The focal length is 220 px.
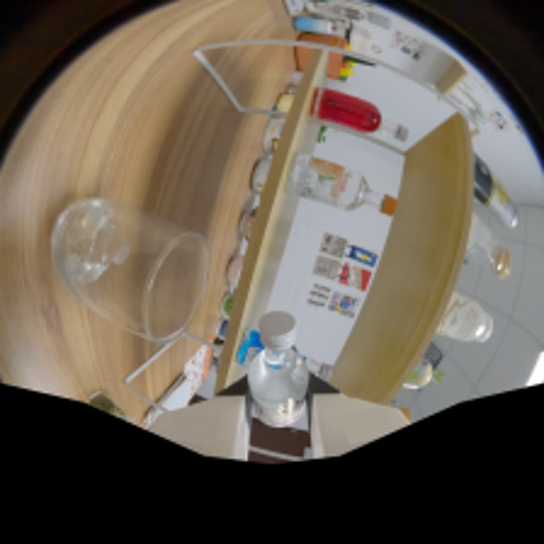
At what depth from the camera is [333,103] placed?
140 millimetres

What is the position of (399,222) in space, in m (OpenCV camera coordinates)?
(0.193, -0.078, 0.273)

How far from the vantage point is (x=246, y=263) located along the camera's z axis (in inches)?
6.23

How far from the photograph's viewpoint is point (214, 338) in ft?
2.28

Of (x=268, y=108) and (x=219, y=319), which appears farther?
(x=219, y=319)

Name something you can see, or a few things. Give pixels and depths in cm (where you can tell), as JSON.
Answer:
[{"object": "white wall", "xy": [365, 207]}, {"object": "wooden counter", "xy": [146, 134], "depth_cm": 15.8}]

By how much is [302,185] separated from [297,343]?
7.094 feet

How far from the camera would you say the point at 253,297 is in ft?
0.63

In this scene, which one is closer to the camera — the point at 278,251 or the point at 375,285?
the point at 278,251

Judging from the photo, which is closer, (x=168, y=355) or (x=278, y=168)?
(x=278, y=168)

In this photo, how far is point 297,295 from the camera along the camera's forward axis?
2.05 metres

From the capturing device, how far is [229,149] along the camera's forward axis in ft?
1.16

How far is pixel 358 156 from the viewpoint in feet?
5.58

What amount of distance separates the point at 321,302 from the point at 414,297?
1.88 m

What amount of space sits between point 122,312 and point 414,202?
326 millimetres

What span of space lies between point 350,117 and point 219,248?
41.4 cm

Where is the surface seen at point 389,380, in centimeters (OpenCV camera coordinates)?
(12.0, 10.9, 17.3)

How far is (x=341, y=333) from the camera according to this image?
204.9cm
